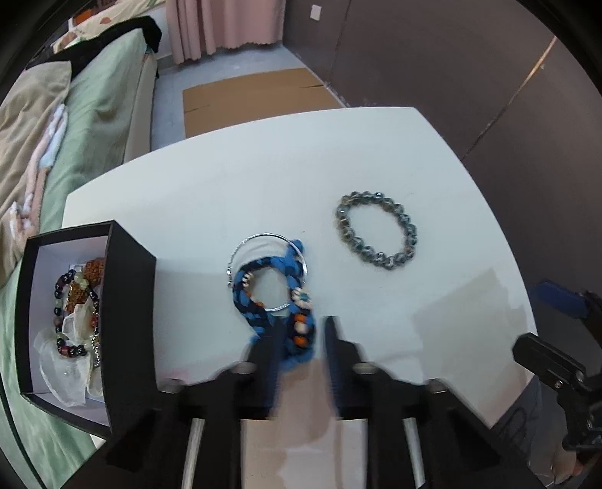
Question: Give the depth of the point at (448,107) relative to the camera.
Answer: 0.471 m

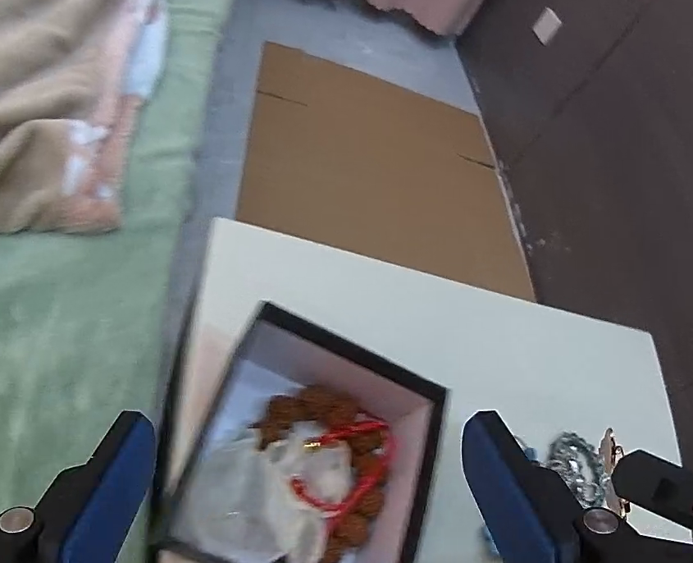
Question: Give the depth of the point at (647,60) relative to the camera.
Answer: 0.865 m

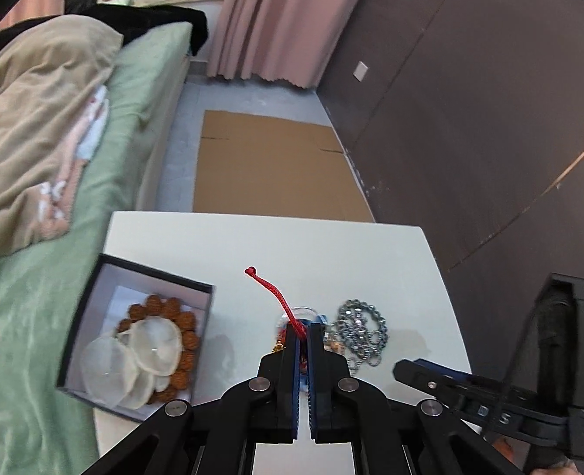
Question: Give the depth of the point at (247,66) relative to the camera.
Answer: 1.286 m

